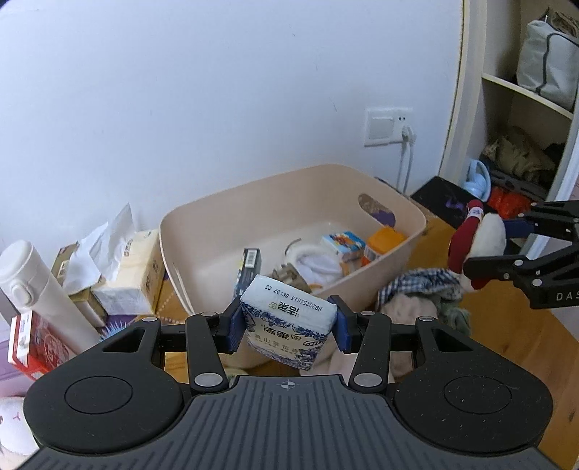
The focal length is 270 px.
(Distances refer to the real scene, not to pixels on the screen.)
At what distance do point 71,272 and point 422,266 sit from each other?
0.544m

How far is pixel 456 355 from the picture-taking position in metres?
0.062

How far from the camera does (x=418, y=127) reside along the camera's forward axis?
2.058 ft

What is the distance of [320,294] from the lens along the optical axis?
0.732ft

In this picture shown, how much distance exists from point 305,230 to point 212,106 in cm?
25.6

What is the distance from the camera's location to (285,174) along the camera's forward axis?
392 millimetres

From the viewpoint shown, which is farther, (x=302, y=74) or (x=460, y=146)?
(x=460, y=146)

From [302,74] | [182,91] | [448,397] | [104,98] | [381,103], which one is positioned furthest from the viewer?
[381,103]

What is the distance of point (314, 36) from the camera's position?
1.219 feet

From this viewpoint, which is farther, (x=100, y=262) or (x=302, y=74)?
(x=302, y=74)

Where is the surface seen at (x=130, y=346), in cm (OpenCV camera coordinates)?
(-5.6, 3.9, 7.9)

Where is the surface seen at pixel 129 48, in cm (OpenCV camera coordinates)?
(-21.7, -25.8, 25.3)

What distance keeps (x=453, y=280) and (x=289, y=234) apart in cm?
26.8

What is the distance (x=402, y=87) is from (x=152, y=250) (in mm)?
620

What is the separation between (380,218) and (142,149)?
37.5cm

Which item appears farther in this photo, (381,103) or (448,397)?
(381,103)

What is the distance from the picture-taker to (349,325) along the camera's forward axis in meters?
0.106

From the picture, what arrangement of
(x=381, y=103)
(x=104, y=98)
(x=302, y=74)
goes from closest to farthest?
(x=104, y=98), (x=302, y=74), (x=381, y=103)

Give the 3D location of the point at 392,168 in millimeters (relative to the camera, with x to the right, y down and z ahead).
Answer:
(277, -182, 664)

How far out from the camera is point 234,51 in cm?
33.3

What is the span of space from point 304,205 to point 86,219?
0.368 m

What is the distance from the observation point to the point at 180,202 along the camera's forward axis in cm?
43.2

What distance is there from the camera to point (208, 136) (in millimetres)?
394
